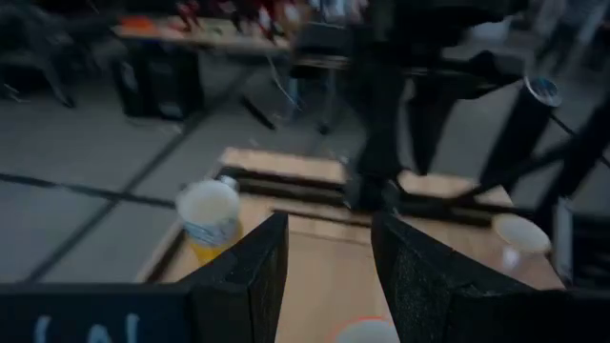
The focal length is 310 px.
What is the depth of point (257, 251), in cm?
7.4
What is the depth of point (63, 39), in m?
3.019
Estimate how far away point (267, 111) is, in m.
3.211
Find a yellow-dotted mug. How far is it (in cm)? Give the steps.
Position in the image: (208, 199)
Endpoints: (185, 229), (238, 208)
Span in the image = sqrt((238 - 185)**2 + (229 - 208)**2) = 57 px
True span ~ 8.2 cm
Distance from the camera = focal length * true span / span in the image = 310 * 8.2 / 57 = 44.6 cm
